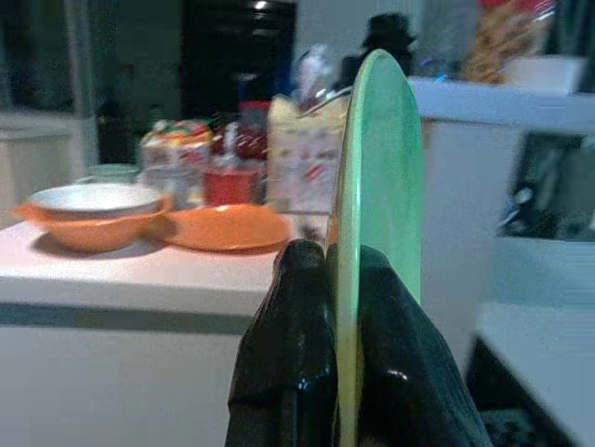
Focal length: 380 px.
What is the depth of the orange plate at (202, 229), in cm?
61.0
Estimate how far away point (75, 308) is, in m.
0.445
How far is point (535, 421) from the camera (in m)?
0.390
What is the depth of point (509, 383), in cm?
43.7
